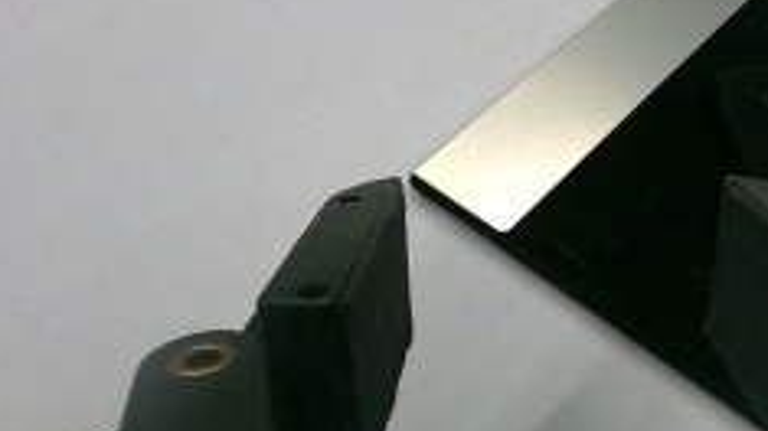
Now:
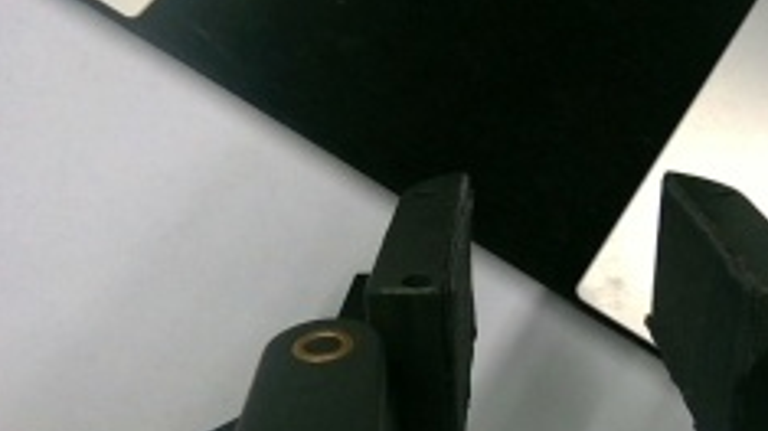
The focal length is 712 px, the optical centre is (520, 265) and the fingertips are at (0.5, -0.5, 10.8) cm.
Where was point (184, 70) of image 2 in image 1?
[547, 284]
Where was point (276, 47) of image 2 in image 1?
[632, 270]
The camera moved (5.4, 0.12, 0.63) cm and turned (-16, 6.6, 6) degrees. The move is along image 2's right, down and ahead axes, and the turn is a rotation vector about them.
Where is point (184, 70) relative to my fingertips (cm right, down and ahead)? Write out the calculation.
Match in image 1: (547, 284)
Lens distortion: small
Without the rotation = (547, 284) rotated by (16, -6.6, -6) degrees = (455, 83)
Shift in x = 455 − 184 = 271 px
Pixels from centre = 455 − 520 = -65 px
Depth = (focal length × move right − pixels from centre × move ahead) / shift = (712 × 5.4 − (-65) × 0.63) / 271 = (3844.8 − (-40.95)) / 271 = 3885.75 / 271 = 14.3 cm
Right of the camera = (x − centre x) × depth / focal length = (184 − 520) × 14.3 / 712 = -6.7 cm
Down from the camera = (y − centre y) × depth / focal length = (70 − 265) × 14.3 / 712 = -3.9 cm
From the fingertips = (right, down, depth) − fingertips = (-6.7, -3.9, 14.3) − (0.5, -0.5, 10.8) = (-7.2, -3.4, 3.5) cm
Between the fingers? no
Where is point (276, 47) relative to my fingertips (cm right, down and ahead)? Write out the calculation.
Match in image 1: (632, 270)
Lens distortion: small
Without the rotation = (632, 270) rotated by (16, -6.6, -6) degrees = (541, 60)
Shift in x = 541 − 276 = 265 px
Pixels from centre = 541 − 520 = 21 px
Depth = (focal length × move right − pixels from centre × move ahead) / shift = (712 × 5.4 − 21 × 0.63) / 265 = (3844.8 − 13.23) / 265 = 3831.57 / 265 = 14.5 cm
Right of the camera = (x − centre x) × depth / focal length = (276 − 520) × 14.5 / 712 = -5.0 cm
Down from the camera = (y − centre y) × depth / focal length = (47 − 265) × 14.5 / 712 = -4.4 cm
From the fingertips = (right, down, depth) − fingertips = (-5.0, -4.4, 14.5) − (0.5, -0.5, 10.8) = (-5.5, -3.9, 3.7) cm
Between the fingers? no
